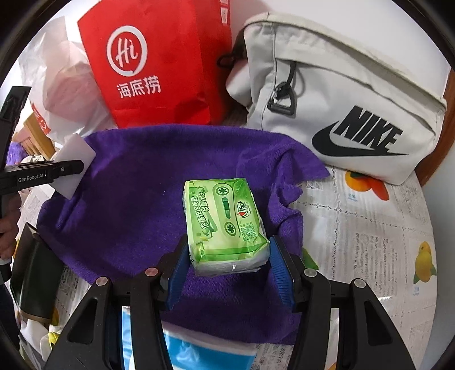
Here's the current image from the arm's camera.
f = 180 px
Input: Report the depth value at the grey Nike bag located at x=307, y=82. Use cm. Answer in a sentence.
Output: The grey Nike bag located at x=307, y=82 is at a depth of 15 cm.
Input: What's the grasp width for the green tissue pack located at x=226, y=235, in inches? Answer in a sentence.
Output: The width across the green tissue pack located at x=226, y=235 works out to 2 in.
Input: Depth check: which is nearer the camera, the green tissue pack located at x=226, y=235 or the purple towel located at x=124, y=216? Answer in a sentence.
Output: Comparing the green tissue pack located at x=226, y=235 and the purple towel located at x=124, y=216, the smaller distance from the camera belongs to the green tissue pack.
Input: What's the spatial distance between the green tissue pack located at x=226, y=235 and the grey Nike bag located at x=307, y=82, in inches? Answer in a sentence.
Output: The straight-line distance between the green tissue pack located at x=226, y=235 and the grey Nike bag located at x=307, y=82 is 7 in.
